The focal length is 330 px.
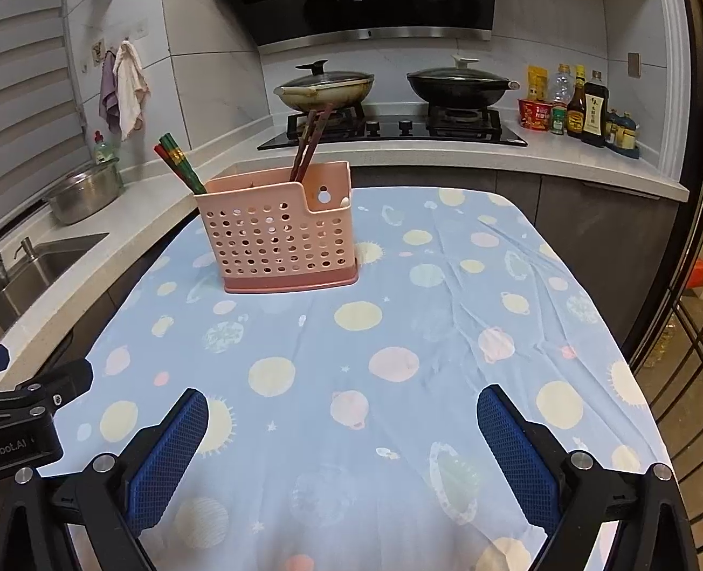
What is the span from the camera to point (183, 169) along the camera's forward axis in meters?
0.336

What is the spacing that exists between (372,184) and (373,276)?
445 millimetres

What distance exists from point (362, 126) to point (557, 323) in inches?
34.91

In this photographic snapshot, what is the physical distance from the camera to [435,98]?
0.869 meters

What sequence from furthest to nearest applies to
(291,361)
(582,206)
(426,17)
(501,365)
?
(426,17) → (582,206) → (291,361) → (501,365)

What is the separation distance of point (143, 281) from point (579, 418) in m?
0.632

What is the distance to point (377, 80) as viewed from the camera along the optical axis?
3.718 feet

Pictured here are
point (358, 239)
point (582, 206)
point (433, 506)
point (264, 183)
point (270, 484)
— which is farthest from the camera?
point (582, 206)

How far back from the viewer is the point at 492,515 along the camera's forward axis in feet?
0.619

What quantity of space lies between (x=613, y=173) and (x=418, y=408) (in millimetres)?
810

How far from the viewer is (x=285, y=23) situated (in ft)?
3.088

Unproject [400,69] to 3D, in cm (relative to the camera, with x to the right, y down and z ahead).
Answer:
(19.2, -83.7, 108.9)

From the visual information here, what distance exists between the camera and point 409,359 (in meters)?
0.323

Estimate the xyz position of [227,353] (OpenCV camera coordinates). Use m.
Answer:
(-0.138, 0.075, 0.348)

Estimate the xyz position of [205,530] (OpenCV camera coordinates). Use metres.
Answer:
(-0.114, 0.191, 0.191)

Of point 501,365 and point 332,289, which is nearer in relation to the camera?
point 501,365

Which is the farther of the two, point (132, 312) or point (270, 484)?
point (132, 312)

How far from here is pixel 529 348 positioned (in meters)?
0.316

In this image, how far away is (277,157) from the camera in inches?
31.63

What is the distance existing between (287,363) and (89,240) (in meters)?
0.574

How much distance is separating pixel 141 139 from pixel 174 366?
0.862 m

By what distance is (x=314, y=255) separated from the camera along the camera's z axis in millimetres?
408

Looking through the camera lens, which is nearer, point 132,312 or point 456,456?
point 456,456
